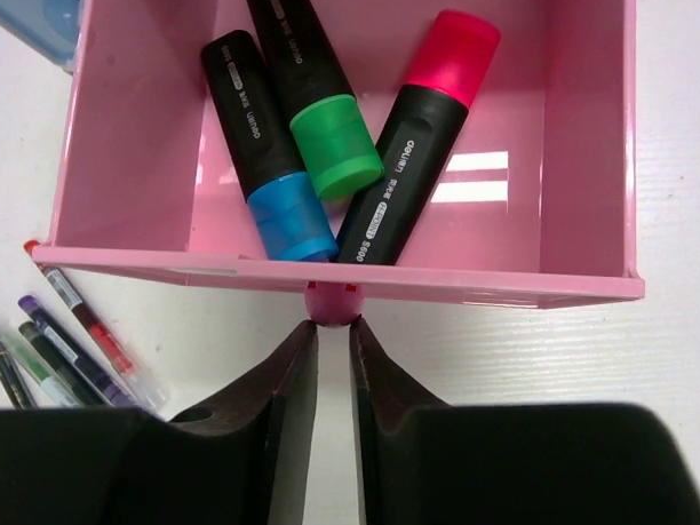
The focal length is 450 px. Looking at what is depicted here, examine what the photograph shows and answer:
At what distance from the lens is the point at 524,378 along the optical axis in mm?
240

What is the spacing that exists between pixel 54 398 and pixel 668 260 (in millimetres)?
365

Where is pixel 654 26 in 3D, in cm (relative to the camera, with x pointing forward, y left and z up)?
(25.9, -17.5, 13.5)

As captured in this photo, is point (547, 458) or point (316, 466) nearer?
point (547, 458)

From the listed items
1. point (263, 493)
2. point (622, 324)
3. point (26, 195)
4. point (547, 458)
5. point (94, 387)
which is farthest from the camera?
point (26, 195)

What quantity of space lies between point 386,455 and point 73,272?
0.303 meters

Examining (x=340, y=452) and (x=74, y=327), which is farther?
(x=74, y=327)

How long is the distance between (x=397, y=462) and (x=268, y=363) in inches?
2.70

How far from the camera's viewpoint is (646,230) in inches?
9.55

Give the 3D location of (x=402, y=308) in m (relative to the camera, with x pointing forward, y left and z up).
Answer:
(0.255, -0.029, -0.026)

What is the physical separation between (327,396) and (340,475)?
43 millimetres

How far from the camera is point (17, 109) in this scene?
0.314 m

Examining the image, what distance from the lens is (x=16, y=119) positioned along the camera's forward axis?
0.313 m

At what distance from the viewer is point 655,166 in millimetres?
247

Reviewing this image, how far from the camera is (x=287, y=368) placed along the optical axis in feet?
0.324

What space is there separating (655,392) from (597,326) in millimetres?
43

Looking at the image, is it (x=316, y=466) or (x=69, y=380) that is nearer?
(x=316, y=466)

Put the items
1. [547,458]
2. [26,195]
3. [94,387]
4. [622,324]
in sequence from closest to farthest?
[547,458] → [622,324] → [94,387] → [26,195]

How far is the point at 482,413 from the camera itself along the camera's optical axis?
33 millimetres

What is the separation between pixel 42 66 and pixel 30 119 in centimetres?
3.9

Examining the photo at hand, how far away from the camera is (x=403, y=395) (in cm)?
8.4

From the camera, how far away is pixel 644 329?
23.5cm

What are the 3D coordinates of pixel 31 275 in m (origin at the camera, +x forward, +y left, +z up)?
(0.293, 0.209, -0.008)
